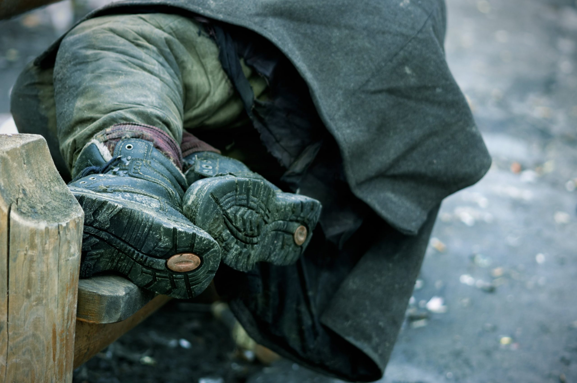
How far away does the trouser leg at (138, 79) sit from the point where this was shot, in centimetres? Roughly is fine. 119 centimetres
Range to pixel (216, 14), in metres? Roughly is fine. 1.30 metres
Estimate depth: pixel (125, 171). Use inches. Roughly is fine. 42 inches
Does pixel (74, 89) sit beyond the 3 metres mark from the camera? No
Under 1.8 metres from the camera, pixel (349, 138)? Yes
